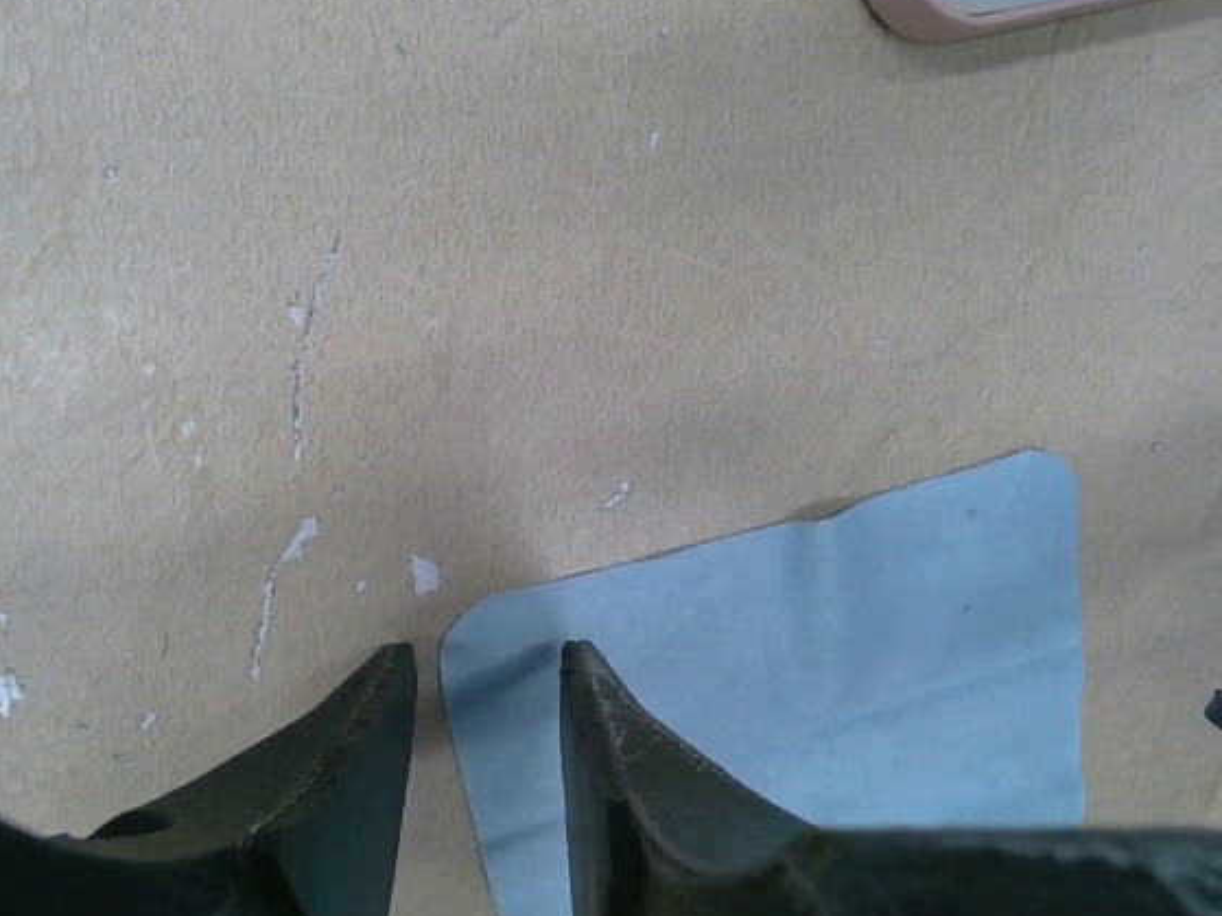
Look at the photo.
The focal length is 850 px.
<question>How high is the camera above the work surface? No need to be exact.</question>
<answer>approx. 142 mm</answer>
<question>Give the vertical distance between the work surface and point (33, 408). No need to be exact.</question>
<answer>approx. 0 mm</answer>
